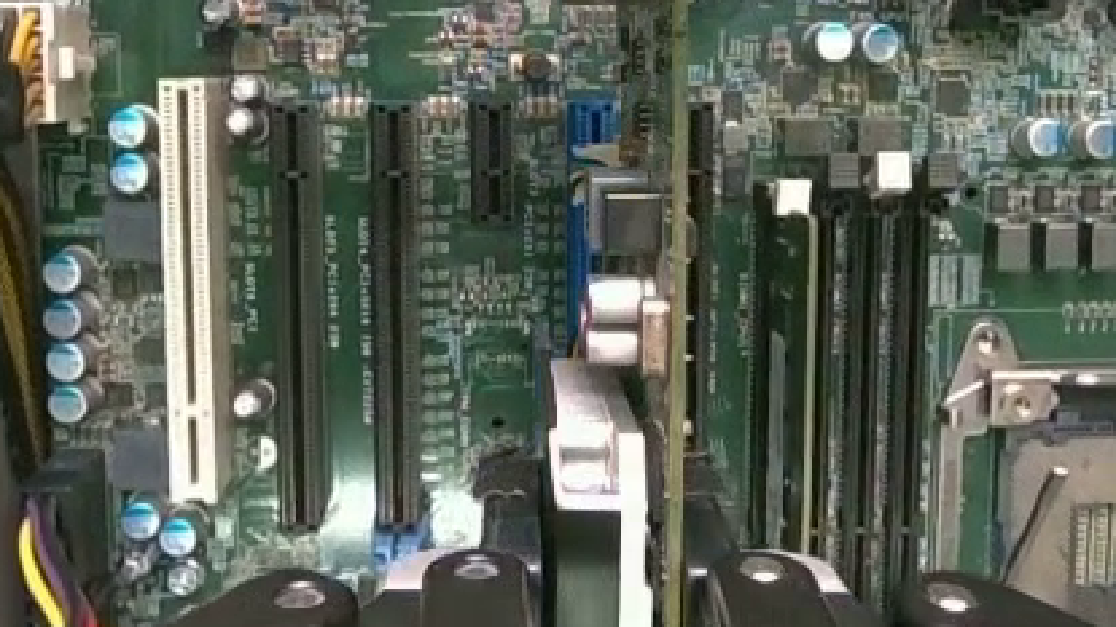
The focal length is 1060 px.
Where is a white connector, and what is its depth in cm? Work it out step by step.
Location: (65, 22)
Edges: (41, 1), (41, 125)
Apparent size = 125 - 1 = 124 px
Physical size: about 2.3 cm
Depth = focal length * physical size / apparent size = 1060 * 2.3 / 124 = 19.7 cm
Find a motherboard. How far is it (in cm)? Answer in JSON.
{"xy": [999, 189], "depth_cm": 22.9}
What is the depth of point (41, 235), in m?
0.22
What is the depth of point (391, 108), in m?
0.21
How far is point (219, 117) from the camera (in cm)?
21.6
